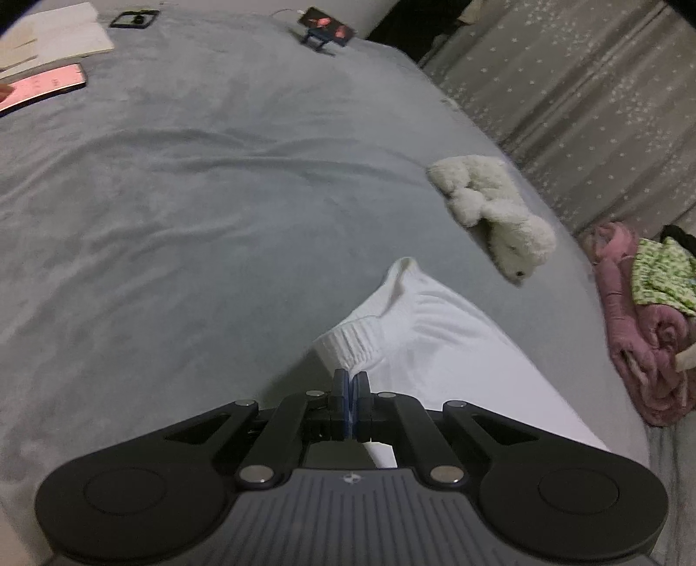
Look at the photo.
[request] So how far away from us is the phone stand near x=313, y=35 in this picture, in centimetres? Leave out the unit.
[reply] 69
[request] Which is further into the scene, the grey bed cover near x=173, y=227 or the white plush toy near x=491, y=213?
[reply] white plush toy
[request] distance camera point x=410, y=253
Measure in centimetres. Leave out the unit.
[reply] 39
